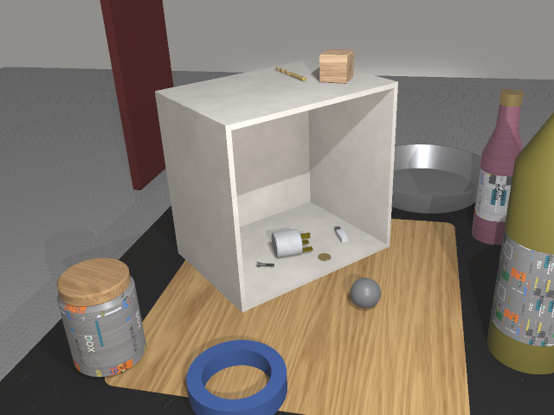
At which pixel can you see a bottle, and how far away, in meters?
(550,237), 0.554 meters

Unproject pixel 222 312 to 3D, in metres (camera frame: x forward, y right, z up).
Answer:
(0.754, -0.073, -0.139)

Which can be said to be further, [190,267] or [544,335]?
[190,267]

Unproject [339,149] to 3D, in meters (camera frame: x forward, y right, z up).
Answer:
(0.904, 0.100, 0.093)

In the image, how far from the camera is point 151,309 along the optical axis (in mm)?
768

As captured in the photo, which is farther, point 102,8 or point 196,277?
point 102,8

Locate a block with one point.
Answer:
(337,66)

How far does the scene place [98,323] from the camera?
0.616 meters

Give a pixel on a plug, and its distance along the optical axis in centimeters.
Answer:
(289, 243), 83.8 centimeters

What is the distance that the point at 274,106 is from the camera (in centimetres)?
69.2

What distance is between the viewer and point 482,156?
84.1 cm

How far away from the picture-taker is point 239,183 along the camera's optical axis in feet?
3.003

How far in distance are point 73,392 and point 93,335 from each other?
0.074 meters

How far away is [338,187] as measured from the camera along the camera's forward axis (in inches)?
36.84

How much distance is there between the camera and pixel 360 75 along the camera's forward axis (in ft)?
2.645

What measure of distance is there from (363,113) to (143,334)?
0.434 meters

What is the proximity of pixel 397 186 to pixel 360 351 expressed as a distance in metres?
0.464

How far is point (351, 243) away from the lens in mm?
884

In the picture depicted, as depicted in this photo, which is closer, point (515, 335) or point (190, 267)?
point (515, 335)

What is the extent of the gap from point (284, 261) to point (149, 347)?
0.241 m
